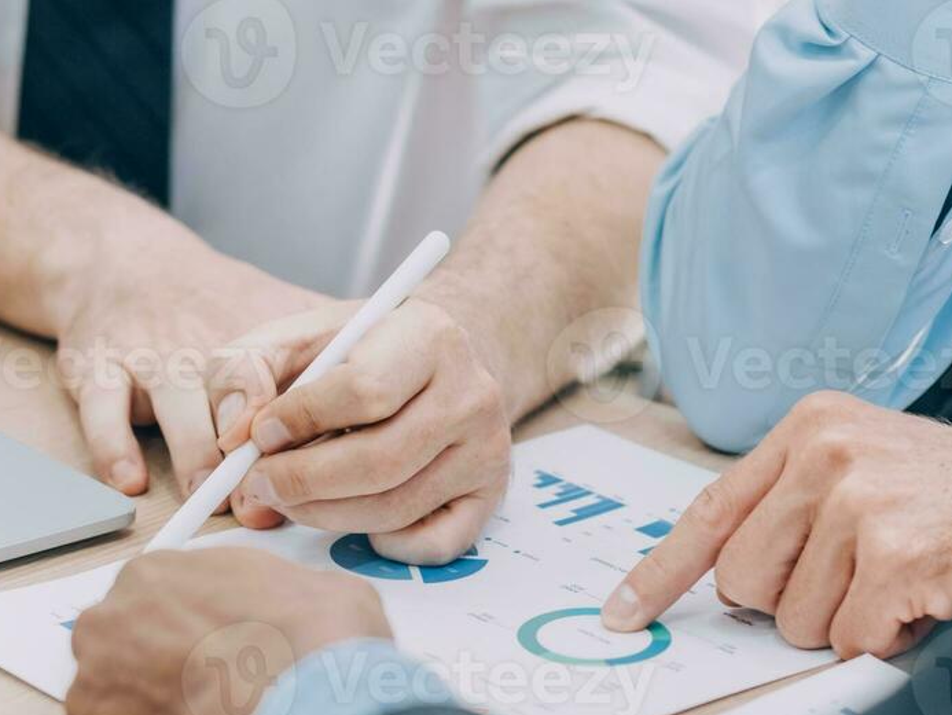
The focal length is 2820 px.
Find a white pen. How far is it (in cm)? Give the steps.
Pixel: (311, 374)
Endpoints: (153, 552), (444, 233)
Apparent span = sqrt((444 - 153)**2 + (552 - 233)**2) = 432 px
Physical span ~ 15.3 cm
Depth = focal length * physical span / apparent span = 2820 * 15.3 / 432 = 99.9 cm
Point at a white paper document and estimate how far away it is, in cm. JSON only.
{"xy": [488, 605], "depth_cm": 96.3}
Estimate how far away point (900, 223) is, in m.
1.131
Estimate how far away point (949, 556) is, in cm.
93.1
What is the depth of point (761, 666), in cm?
93.1
